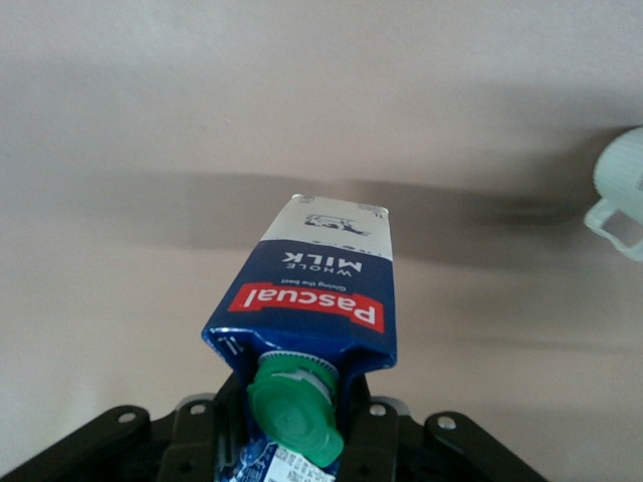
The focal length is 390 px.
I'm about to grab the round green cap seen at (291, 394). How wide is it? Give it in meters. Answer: 0.029
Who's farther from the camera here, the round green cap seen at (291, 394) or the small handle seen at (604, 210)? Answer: small handle
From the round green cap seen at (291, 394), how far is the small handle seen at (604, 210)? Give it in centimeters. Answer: 37.2
